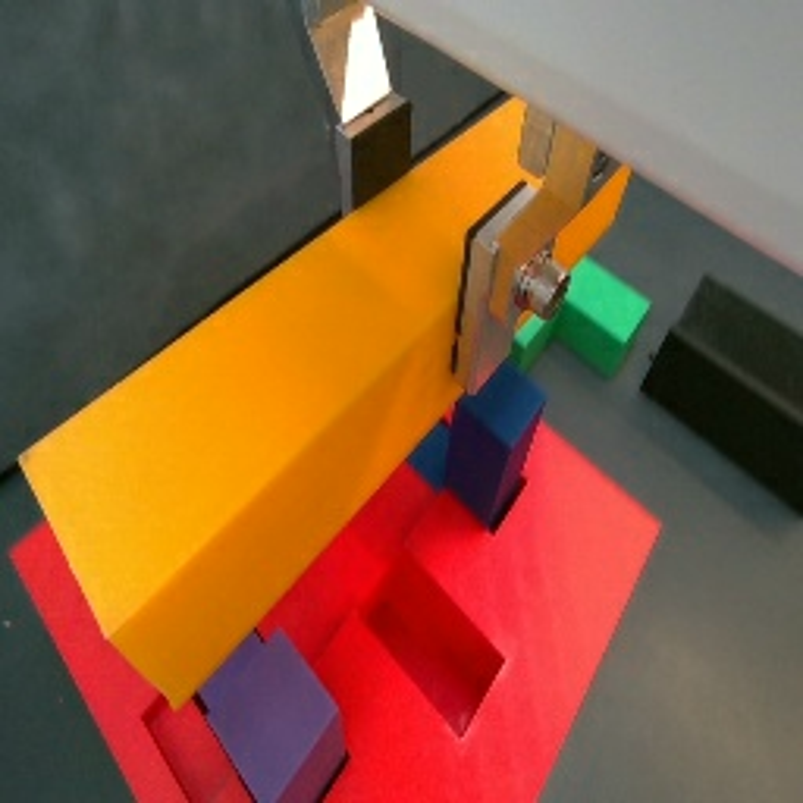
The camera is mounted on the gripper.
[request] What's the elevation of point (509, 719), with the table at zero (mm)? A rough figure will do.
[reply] Its height is 54 millimeters.
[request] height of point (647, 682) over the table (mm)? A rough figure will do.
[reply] It's 0 millimeters up.
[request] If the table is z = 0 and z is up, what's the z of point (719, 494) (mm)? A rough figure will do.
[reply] Its height is 0 millimeters.
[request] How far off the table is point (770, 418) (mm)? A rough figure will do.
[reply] Its height is 40 millimeters.
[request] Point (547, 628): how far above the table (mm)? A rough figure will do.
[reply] Its height is 54 millimeters.
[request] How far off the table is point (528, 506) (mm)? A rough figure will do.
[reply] It's 54 millimeters up.
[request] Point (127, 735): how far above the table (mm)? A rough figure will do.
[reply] Its height is 55 millimeters.
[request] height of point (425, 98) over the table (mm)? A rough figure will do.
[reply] It's 31 millimeters up.
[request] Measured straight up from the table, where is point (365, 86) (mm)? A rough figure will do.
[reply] Its height is 216 millimeters.
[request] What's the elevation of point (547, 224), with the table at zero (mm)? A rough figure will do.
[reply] It's 213 millimeters up.
